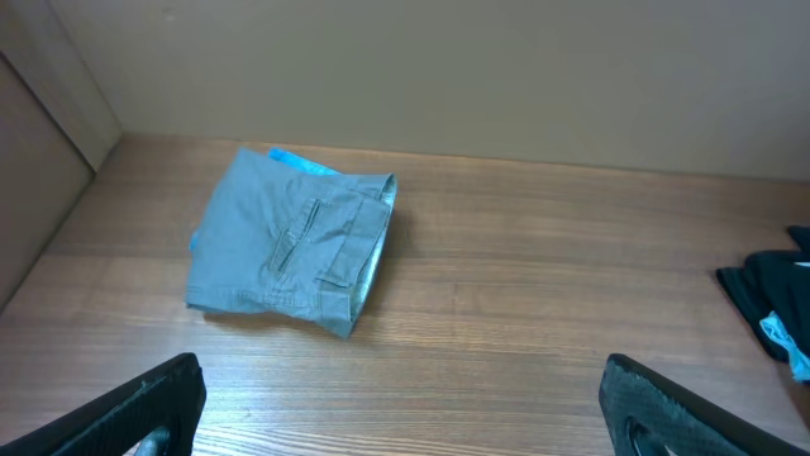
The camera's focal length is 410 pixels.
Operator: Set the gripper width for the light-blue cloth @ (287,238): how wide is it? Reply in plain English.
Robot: For the light-blue cloth @ (287,238), the width is 25 centimeters.
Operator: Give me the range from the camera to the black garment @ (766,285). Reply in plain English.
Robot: Seen from the camera, the black garment @ (766,285) lies at a depth of 63 centimeters.
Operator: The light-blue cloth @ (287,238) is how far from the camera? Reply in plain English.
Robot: Seen from the camera, the light-blue cloth @ (287,238) lies at a depth of 57 centimeters.
